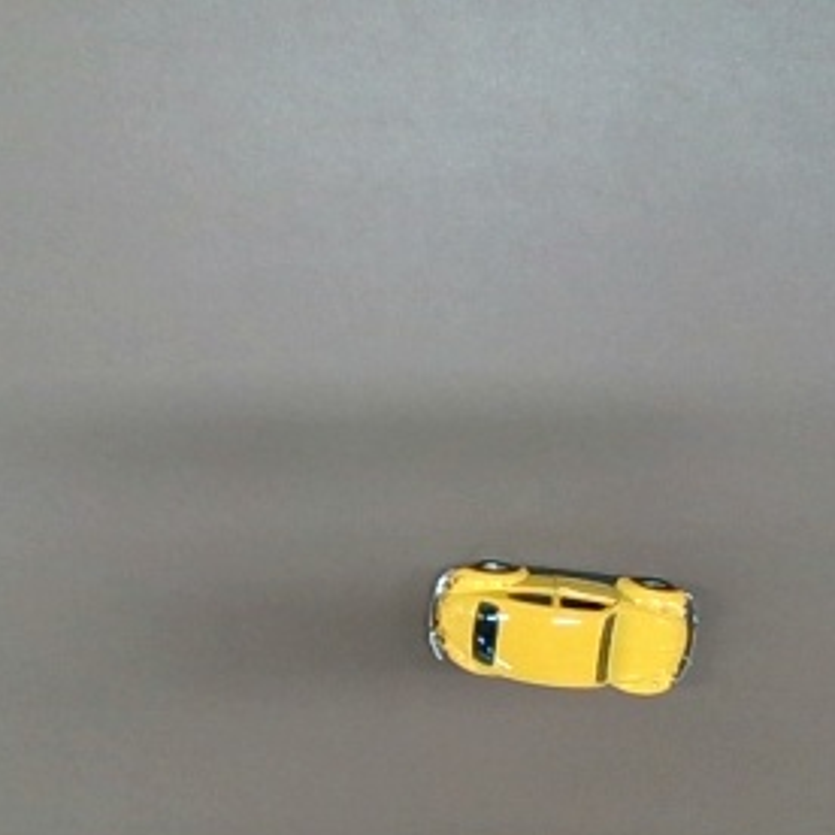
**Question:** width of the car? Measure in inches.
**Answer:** Close to 1.9 in.

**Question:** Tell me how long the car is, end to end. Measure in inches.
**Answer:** About 4.3 in.

